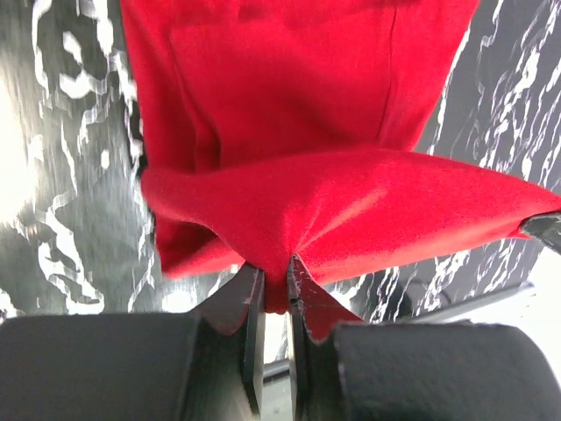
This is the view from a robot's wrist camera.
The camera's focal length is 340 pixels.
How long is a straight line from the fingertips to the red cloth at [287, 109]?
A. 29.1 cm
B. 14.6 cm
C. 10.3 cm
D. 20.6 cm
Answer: B.
